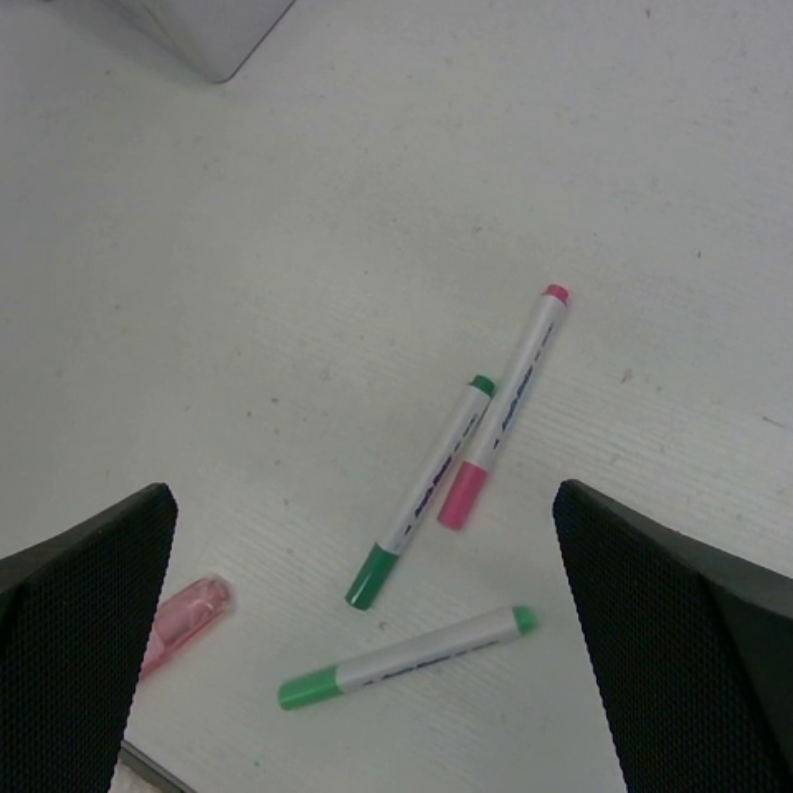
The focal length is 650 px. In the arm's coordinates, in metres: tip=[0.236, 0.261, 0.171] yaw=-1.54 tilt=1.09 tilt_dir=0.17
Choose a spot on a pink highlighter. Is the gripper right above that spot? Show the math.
Pink highlighter: pixel (204, 602)
Where the gripper would land: (456, 508)
Gap right in the image ≈ -0.124 m
Gap up in the image ≈ -0.044 m
Image right, in the arm's axes = (cos(yaw), sin(yaw)) = (cos(-1.54), sin(-1.54)) = (0.031, -1.000)
Image up, in the arm's axes = (-sin(yaw), cos(yaw)) = (1.000, 0.031)
Move = gap right * image right + gap up * image up = -0.124 * (0.031, -1.000) + (-0.044) * (1.000, 0.031) = (-0.048, 0.123) m
New position = tip + move = (0.236, 0.261) + (-0.048, 0.123) = (0.188, 0.384) m
Distance to move = sqrt((-0.048)^2 + 0.123^2) = 0.132 m
Lined up (within 0.02 m)? 0.132 >= 0.02, so no
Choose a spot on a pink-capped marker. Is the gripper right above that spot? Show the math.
Pink-capped marker: pixel (483, 450)
Where the gripper would land: (456, 508)
Gap right in the image ≈ 0.012 m
Gap up in the image ≈ 0.026 m
Image right, in the arm's axes = (cos(yaw), sin(yaw)) = (cos(-1.54), sin(-1.54)) = (0.031, -1.000)
Image up, in the arm's axes = (-sin(yaw), cos(yaw)) = (1.000, 0.031)
Move = gap right * image right + gap up * image up = 0.012 * (0.031, -1.000) + 0.026 * (1.000, 0.031) = (0.026, -0.011) m
New position = tip + move = (0.236, 0.261) + (0.026, -0.011) = (0.262, 0.250) m
Distance to move = sqrt(0.026^2 + (-0.011)^2) = 0.028 m
Lined up (within 0.02 m)? 0.028 >= 0.02, so no
